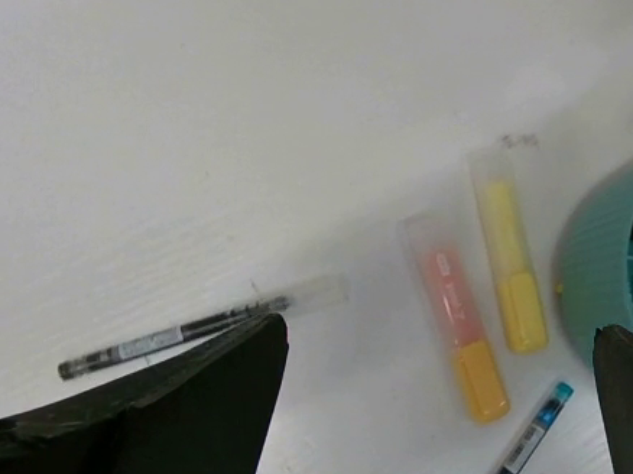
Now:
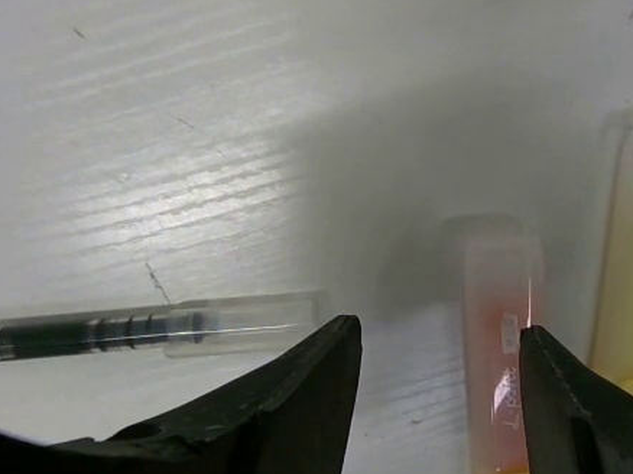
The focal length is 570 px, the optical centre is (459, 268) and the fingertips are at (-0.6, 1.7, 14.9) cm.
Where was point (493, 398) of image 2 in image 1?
[445, 303]
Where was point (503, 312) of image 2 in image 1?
[436, 254]
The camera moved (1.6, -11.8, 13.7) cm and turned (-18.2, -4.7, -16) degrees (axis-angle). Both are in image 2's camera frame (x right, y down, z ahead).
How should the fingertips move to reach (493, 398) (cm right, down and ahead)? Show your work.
Same point in image 1: (445, 303)
Lens distortion: small
With the camera's turn undone = (445, 303) rotated by (18.2, 4.7, 16) degrees = (508, 122)
Shift in y = 122 - 398 = -276 px
Pixels from centre = 122 - 268 = -146 px
Depth = (focal length · move down - pixels from centre · move ahead) / shift = (570 · (-11.8) - (-146) · 13.7) / (-276) = (-6726 - (-2000.2)) / (-276) = -4725.8 / (-276) = 17.1 cm
Right of the camera = (x - centre x) · depth / focal length = (493 - 459) · 17.1 / 570 = 1.0 cm
Down from the camera = (y - centre y) · depth / focal length = (398 - 268) · 17.1 / 570 = 3.9 cm
Offset = (right, down, depth) - fingertips = (1.0, 3.9, 17.1) - (-0.6, 1.7, 14.9) = (1.6, 2.2, 2.2) cm
Is that point where the fingertips would close? no
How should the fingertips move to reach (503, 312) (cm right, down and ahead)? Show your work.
Same point in image 1: (436, 254)
Lens distortion: small
With the camera's turn undone = (436, 254) rotated by (18.2, 4.7, 16) degrees = (514, 68)
Shift in y = 68 - 312 = -244 px
Pixels from centre = 68 - 268 = -200 px
Depth = (focal length · move down - pixels from centre · move ahead) / shift = (570 · (-11.8) - (-200) · 13.7) / (-244) = (-6726 - (-2740)) / (-244) = -3986 / (-244) = 16.3 cm
Right of the camera = (x - centre x) · depth / focal length = (503 - 459) · 16.3 / 570 = 1.3 cm
Down from the camera = (y - centre y) · depth / focal length = (312 - 268) · 16.3 / 570 = 1.3 cm
Offset = (right, down, depth) - fingertips = (1.3, 1.3, 16.3) - (-0.6, 1.7, 14.9) = (1.9, -0.4, 1.4) cm
Is that point where the fingertips would close? maybe
